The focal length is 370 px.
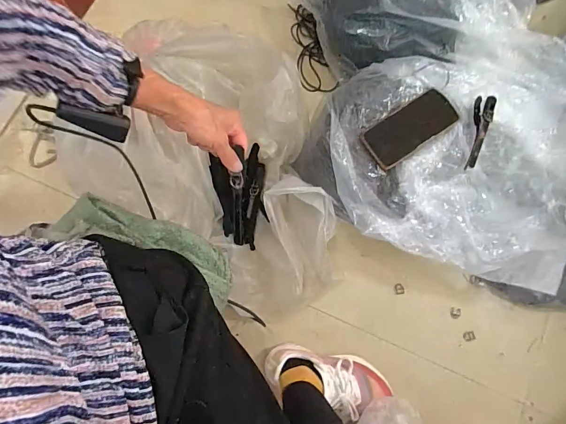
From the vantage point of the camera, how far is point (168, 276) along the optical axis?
34.3 centimetres

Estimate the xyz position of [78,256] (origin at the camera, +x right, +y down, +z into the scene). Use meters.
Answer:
(-0.170, 0.037, 0.303)

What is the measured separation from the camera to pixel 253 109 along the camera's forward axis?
0.70 m

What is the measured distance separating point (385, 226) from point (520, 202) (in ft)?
0.68

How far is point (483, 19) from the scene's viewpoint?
688 millimetres

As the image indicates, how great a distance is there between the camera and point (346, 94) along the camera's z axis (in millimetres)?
659

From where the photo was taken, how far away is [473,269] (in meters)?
0.61

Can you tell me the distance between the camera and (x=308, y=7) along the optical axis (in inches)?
34.37

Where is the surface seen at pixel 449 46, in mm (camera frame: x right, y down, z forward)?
(319, -318, 702)

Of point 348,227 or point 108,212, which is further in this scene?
point 348,227

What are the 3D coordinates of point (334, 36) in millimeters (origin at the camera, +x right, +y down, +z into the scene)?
(106, -360, 750)

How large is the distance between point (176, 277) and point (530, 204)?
1.737ft

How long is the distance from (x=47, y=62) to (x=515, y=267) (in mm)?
690

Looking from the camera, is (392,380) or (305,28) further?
(305,28)

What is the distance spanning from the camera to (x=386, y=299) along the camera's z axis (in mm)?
748

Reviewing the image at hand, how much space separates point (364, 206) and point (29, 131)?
710mm

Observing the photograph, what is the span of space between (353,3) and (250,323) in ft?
2.16

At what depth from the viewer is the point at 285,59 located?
0.69m

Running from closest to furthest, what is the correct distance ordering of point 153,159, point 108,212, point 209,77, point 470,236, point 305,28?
point 108,212, point 470,236, point 153,159, point 209,77, point 305,28

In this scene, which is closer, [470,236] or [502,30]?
[470,236]

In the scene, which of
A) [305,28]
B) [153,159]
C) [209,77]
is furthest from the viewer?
[305,28]

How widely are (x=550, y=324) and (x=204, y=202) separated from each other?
0.73m

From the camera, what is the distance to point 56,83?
326mm
